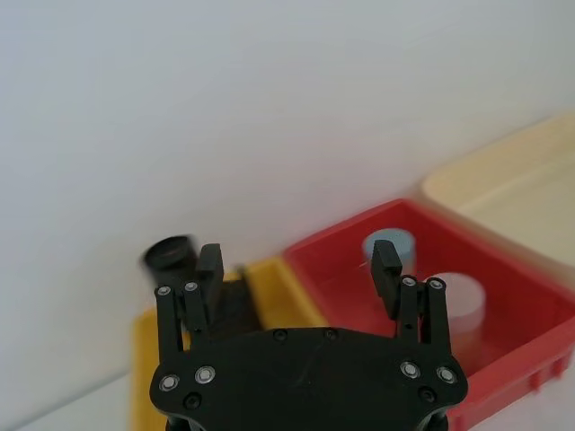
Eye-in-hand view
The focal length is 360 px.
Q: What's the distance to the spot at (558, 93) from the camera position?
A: 0.539 m
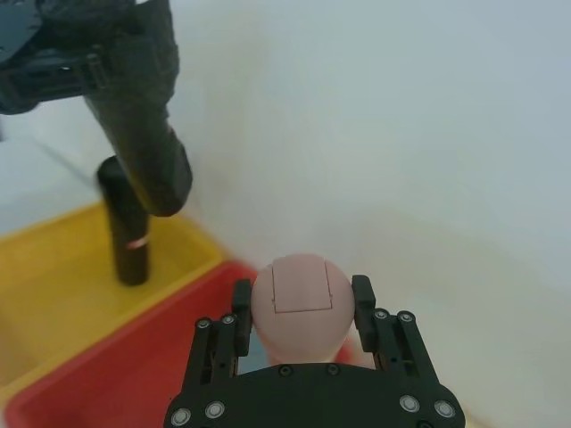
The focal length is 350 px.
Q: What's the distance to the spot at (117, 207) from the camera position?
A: 0.349 m
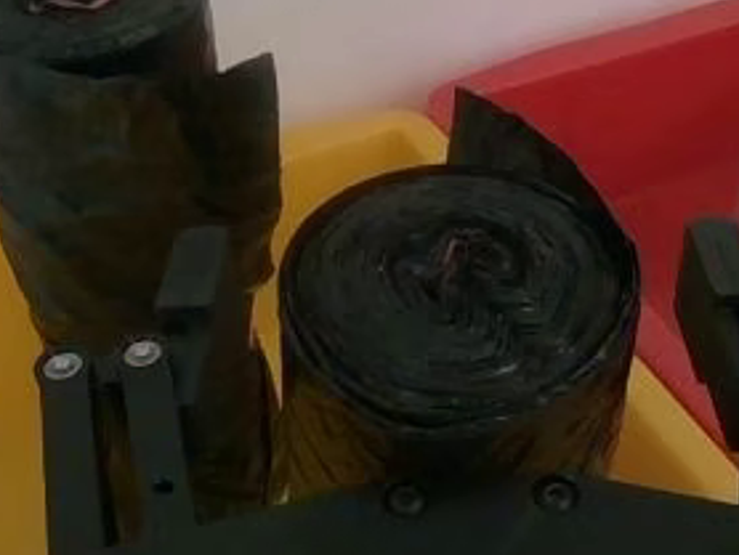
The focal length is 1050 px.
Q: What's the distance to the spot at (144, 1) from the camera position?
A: 0.188 m
